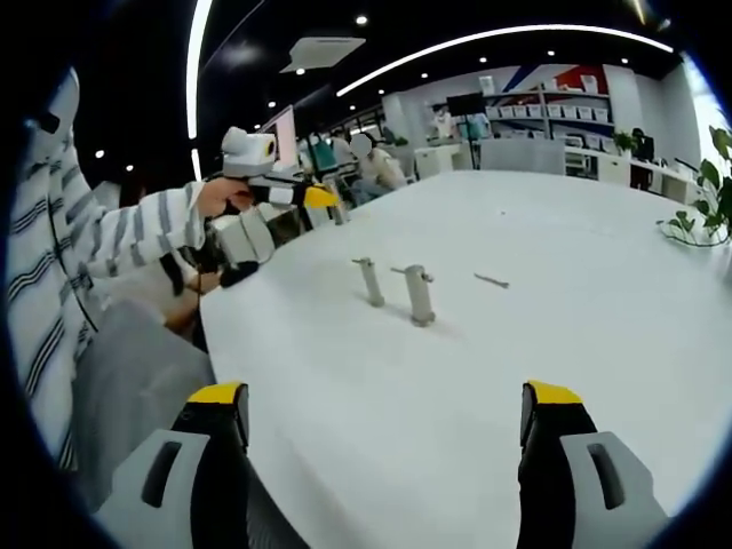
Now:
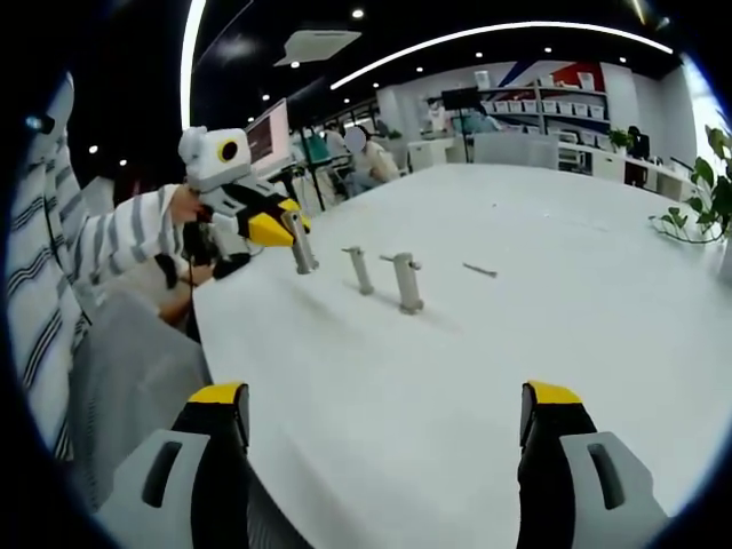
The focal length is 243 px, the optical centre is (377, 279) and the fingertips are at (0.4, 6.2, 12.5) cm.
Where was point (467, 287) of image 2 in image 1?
[478, 298]
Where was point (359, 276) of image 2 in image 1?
[370, 287]
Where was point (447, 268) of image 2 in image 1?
[459, 278]
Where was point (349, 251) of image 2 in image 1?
[359, 262]
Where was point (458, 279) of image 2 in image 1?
[469, 290]
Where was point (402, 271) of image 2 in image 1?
[413, 283]
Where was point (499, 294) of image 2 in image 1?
[508, 304]
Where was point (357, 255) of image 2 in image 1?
[367, 266]
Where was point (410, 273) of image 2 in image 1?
[422, 286]
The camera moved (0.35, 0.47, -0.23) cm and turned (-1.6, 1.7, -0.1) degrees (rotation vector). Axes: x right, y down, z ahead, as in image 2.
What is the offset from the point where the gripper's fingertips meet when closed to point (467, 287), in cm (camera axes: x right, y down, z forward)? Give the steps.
Match in image 1: (478, 298)
Lens distortion: small
With the camera's turn undone = (478, 298) rotated by (1.6, -1.7, 0.1) degrees = (469, 291)
Parallax in y = 291 - 287 = 4 px, too small to triangulate
Depth: about 27.2 cm
Right of the camera: about 10.5 cm
Down from the camera: about 1.0 cm
From the fingertips = (right, down, depth) - fingertips = (10.5, 1.0, 27.2) - (0.4, 6.2, 12.5) = (10.1, -5.2, 14.7) cm
Between the fingers? no
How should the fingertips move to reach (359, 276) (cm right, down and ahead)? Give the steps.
Match in image 1: (370, 287)
Lens distortion: small
With the camera's turn undone = (370, 287) rotated by (1.6, -1.7, 0.1) degrees = (363, 280)
Parallax in x = 363 - 359 = 4 px, too small to triangulate
Depth: about 29.5 cm
Right of the camera = (x - centre x) * depth / focal length = (359 - 377) * 29.5 / 243 = -2.2 cm
Down from the camera = (y - centre y) * depth / focal length = (276 - 279) * 29.5 / 243 = -0.4 cm
From the fingertips = (right, down, depth) - fingertips = (-2.2, -0.4, 29.5) - (0.4, 6.2, 12.5) = (-2.6, -6.6, 17.0) cm
Between the fingers? no
